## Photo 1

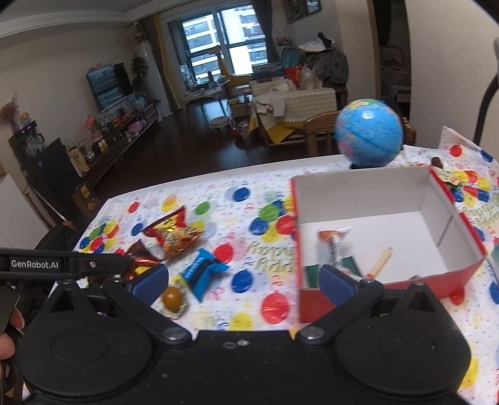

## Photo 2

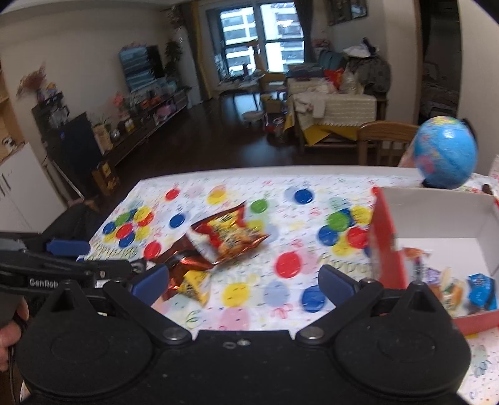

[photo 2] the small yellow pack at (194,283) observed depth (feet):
1.0
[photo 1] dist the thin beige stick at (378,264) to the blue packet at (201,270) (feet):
1.0
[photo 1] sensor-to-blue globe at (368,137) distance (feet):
1.1
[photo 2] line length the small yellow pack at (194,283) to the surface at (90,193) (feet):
7.4
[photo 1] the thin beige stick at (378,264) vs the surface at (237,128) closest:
thin beige stick at (378,264)
